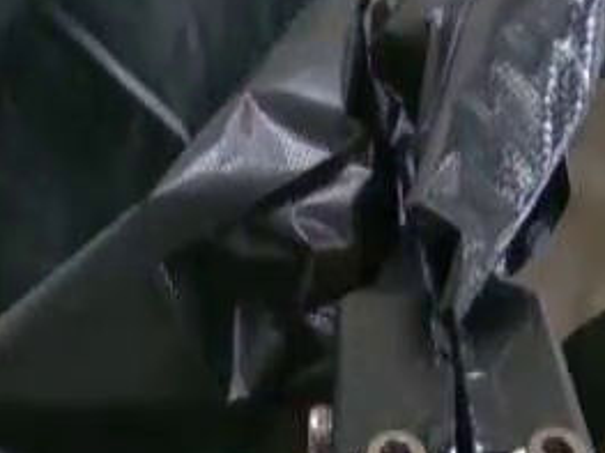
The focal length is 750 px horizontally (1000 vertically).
### Depth reading at the bag @ (504, 10) in m?
Around 0.122 metres

### Please compute the straight-line distance between the spot at pixel (348, 155) and the bag @ (504, 10). [m]
Around 0.033 metres

### what's the real distance the spot at pixel (463, 323) to the spot at pixel (502, 47)
[m]
Around 0.035 metres

### So how far away from us is the spot at pixel (463, 323) in this picture in m?
Around 0.112 metres

### Estimate depth: the spot at pixel (307, 290). [m]
Around 0.139 metres

### What's the camera depth reading for the spot at pixel (410, 311) in m?
Around 0.117 metres

### Could you estimate how far the spot at pixel (502, 47) is from the camera in m?
Around 0.119 metres

